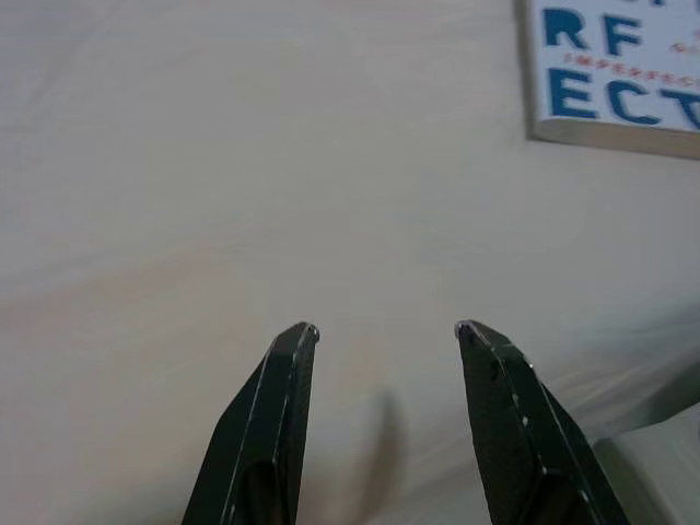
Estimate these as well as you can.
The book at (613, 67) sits 0.26 metres from the camera.
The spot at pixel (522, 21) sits 0.29 metres from the camera.
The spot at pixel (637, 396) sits 0.20 metres from the camera.
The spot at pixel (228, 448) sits 0.07 metres from the camera.
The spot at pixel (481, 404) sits 0.09 metres from the camera.
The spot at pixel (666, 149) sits 0.25 metres from the camera.
